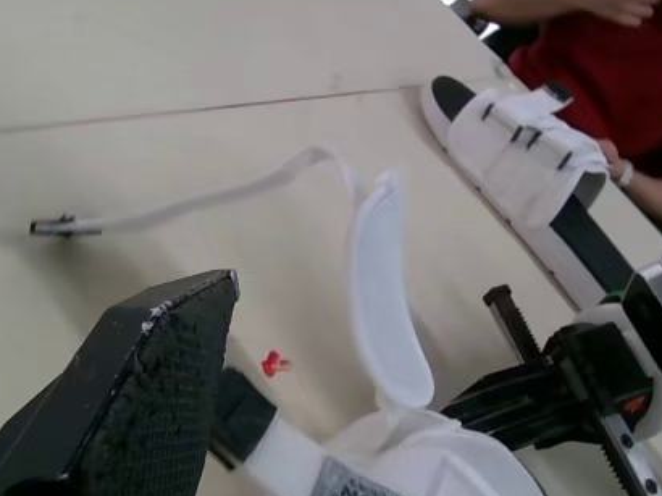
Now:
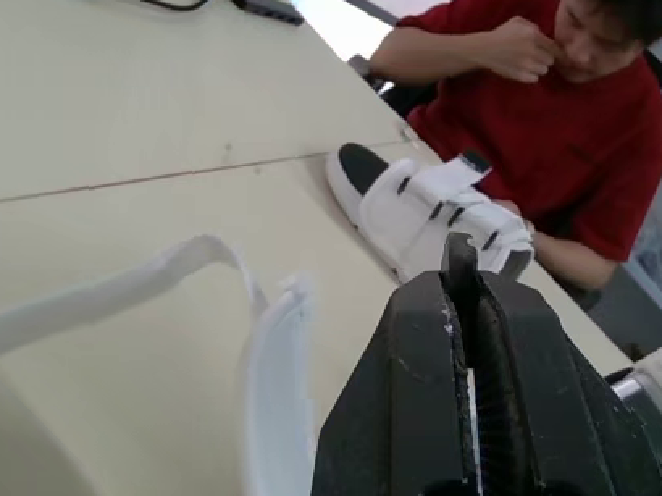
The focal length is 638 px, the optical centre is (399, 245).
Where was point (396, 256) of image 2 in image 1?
[479, 175]
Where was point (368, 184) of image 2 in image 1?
[457, 112]
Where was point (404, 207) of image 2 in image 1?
[487, 131]
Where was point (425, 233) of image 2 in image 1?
[506, 155]
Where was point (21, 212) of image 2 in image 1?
[182, 121]
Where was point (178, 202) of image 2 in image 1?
[295, 121]
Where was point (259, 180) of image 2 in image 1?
[361, 106]
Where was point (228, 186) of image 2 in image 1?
[336, 110]
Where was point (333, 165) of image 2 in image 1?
[426, 95]
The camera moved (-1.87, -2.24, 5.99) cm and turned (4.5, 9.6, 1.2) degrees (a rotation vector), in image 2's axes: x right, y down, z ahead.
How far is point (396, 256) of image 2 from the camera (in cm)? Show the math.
Same point in image 1: (479, 175)
Lens distortion: small
With the camera's turn undone = (479, 175) rotated by (-4.5, -9.6, -1.2) degrees = (371, 225)
Shift in y = 225 - 256 = -31 px
Pixels from centre = 225 - 245 = -20 px
Depth = (focal length * move down - pixels from centre * move ahead) / shift = (638 * (-2.24) - (-20) * 5.99) / (-31) = (-1429.12 - (-119.8)) / (-31) = -1309.32 / (-31) = 42.2 cm
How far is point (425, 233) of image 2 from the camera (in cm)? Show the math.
Same point in image 1: (506, 155)
Lens distortion: small
With the camera's turn undone = (506, 155) rotated by (-4.5, -9.6, -1.2) degrees = (396, 206)
Shift in x = 396 - 425 = -29 px
Pixels from centre = 396 - 399 = -3 px
Depth = (focal length * move right - pixels from centre * move ahead) / shift = (638 * (-1.87) - (-3) * 5.99) / (-29) = (-1193.06 - (-17.97)) / (-29) = -1175.09 / (-29) = 40.5 cm
